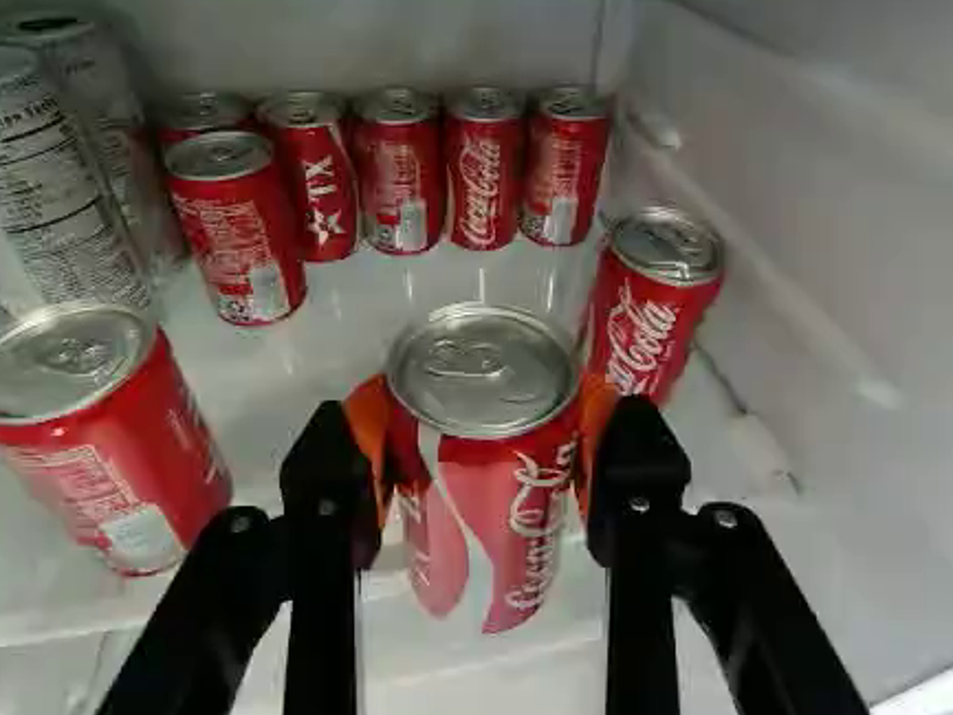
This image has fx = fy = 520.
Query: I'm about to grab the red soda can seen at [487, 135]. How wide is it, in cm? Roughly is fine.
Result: 5 cm
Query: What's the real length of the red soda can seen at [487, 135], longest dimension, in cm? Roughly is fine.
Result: 11 cm
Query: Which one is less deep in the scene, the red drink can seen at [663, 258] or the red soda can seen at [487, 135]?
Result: the red drink can
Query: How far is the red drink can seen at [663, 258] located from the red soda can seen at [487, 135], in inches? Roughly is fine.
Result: 6 in
